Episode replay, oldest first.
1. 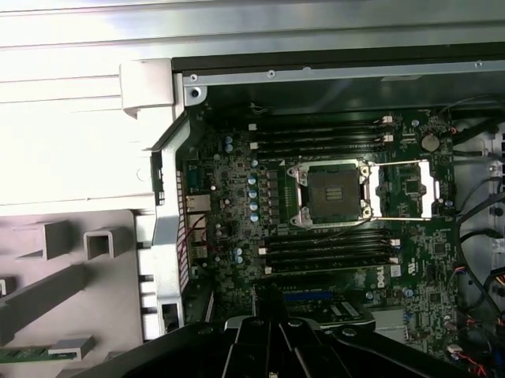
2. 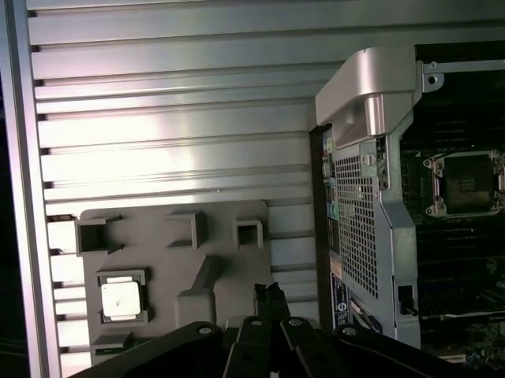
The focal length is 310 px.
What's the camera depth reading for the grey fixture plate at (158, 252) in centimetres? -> ~36.4 centimetres.
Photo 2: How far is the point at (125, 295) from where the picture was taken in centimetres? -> ~34.9 centimetres.
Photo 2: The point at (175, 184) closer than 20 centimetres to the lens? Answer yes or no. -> No.
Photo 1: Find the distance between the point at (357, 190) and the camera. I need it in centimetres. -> ~35.3 centimetres.
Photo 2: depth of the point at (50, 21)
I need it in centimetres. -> ~35.7 centimetres.
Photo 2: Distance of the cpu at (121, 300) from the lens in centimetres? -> ~34.9 centimetres.
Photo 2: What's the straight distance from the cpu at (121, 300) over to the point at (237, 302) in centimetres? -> ~13.2 centimetres.
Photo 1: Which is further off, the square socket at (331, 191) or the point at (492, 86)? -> The square socket at (331, 191).
